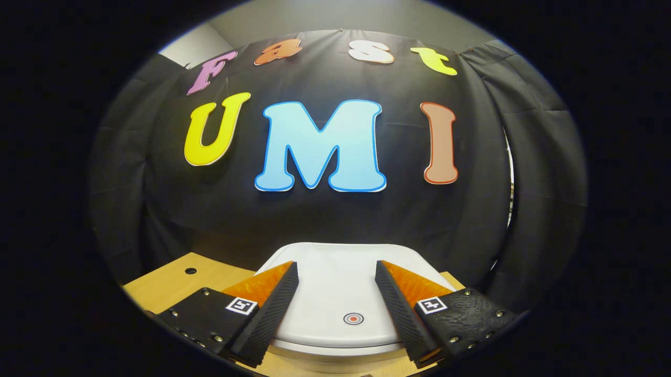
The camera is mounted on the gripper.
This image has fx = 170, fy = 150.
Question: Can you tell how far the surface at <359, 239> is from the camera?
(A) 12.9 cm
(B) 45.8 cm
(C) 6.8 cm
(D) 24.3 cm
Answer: (B) 45.8 cm

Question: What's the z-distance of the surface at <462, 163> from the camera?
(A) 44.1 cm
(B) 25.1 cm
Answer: (A) 44.1 cm

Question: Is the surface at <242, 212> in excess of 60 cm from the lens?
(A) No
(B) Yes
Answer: (A) No

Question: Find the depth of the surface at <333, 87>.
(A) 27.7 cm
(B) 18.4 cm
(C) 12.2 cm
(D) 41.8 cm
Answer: (D) 41.8 cm

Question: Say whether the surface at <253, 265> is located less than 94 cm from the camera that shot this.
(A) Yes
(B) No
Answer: (A) Yes

